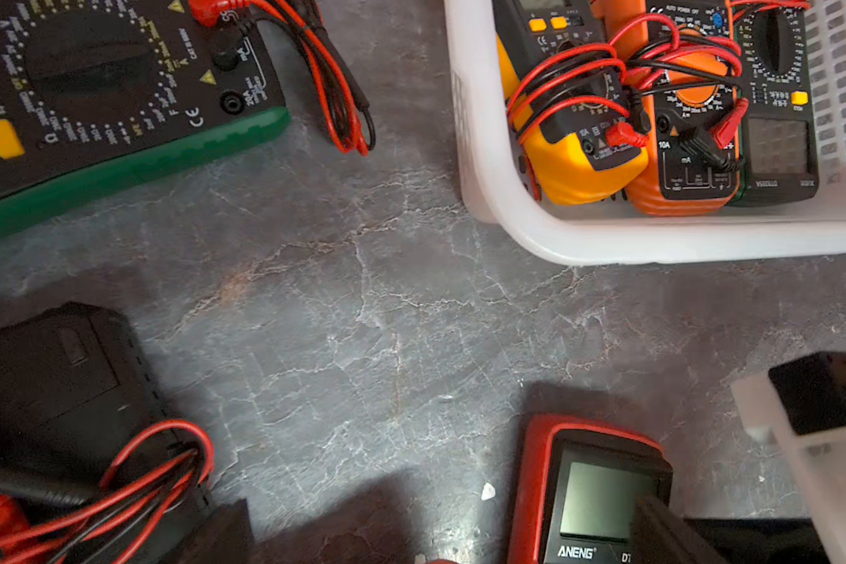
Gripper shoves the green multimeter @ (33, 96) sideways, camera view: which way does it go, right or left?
Left
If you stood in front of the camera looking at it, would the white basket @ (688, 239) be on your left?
Yes
